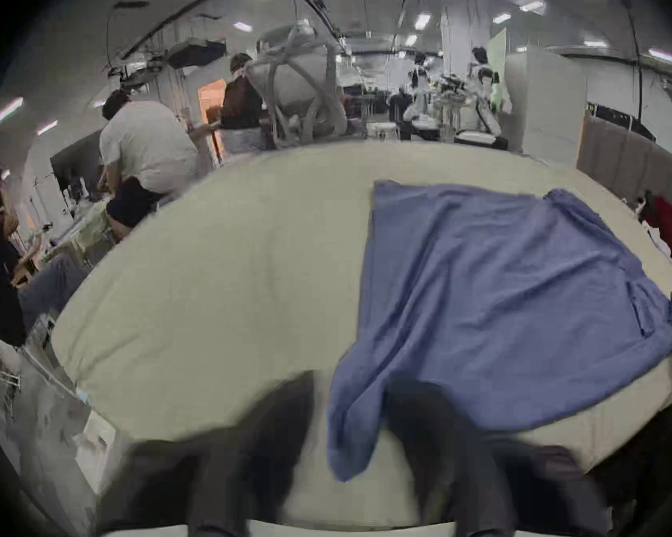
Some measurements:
Prompt: Estimate how far from the lens the spot at pixel [283, 287] is. [cm] Just the number.
Response: 26.8

Prompt: Distance between the spot at pixel [283, 287] and the spot at pixel [245, 165] please
[cm] Just the number.
Response: 85.9

Prompt: Tell me the distance between the spot at pixel [372, 360] and the spot at pixel [324, 282]. [cm] Just the number.
Response: 11.6

